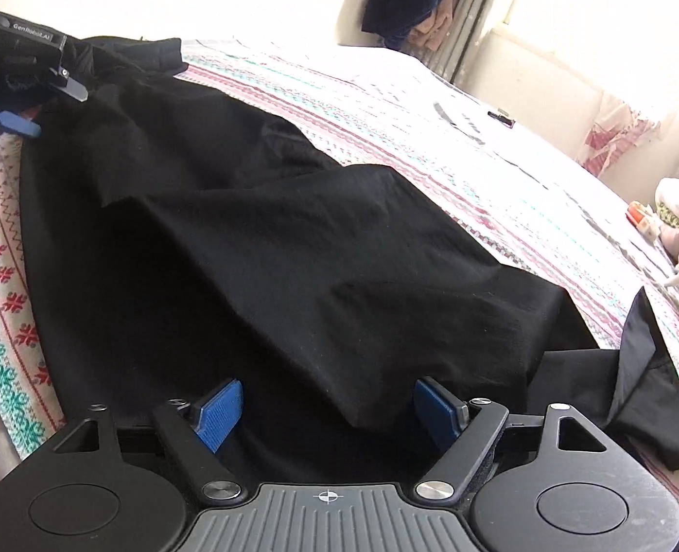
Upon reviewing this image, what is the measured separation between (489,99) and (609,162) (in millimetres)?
894

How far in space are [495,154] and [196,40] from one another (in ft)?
2.531

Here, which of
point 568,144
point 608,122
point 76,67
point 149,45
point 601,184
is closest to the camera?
point 76,67

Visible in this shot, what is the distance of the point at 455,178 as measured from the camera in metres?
0.460

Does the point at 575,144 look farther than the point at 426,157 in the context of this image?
Yes

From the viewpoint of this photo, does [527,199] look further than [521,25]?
No

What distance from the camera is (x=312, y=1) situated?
1.591 m

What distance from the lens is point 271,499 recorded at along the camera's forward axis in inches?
2.02

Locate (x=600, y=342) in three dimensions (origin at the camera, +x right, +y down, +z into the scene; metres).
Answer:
(0.265, 0.062, 0.294)

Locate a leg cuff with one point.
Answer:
[645,375]

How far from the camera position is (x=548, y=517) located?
0.141ft

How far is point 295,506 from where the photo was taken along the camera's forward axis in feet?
0.164

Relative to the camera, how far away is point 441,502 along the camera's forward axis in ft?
0.171

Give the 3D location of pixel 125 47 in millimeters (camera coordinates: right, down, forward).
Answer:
(-327, -363, 410)

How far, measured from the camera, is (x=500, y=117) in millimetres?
1144

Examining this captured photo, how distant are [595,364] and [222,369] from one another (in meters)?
0.251

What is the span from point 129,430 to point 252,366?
66 millimetres

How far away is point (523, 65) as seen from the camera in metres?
1.858
